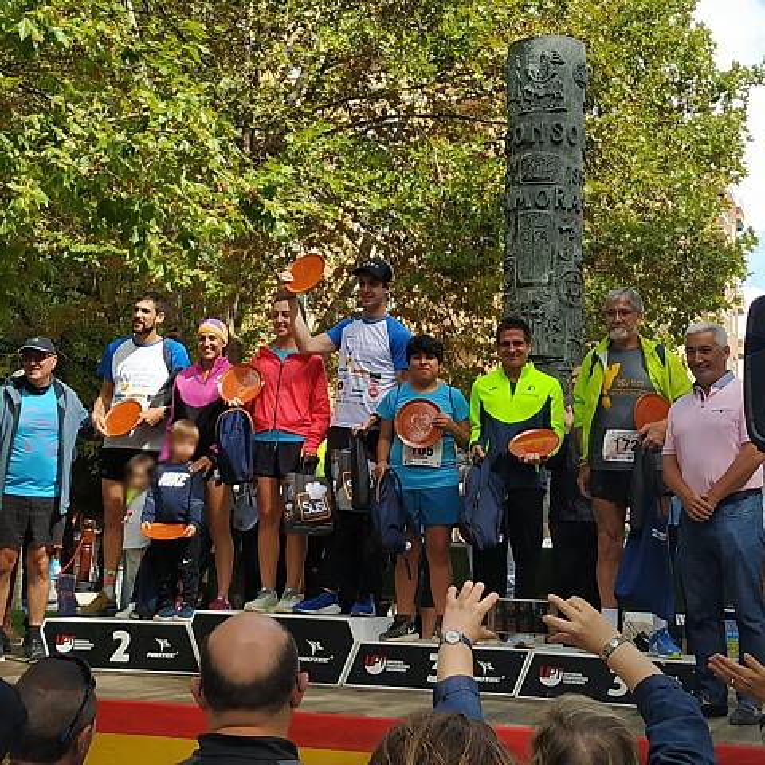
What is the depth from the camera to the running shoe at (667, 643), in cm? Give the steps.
Edge pixels: (648, 649), (681, 649)
Actual size parallel to the image plane ≈ 17.2 cm
Apparent size = 681 - 648 = 33 px
Focal length ≈ 1400 px
Distance from the camera = focal length * actual size / apparent size = 1400 * 17.2 / 33 = 729.7 cm
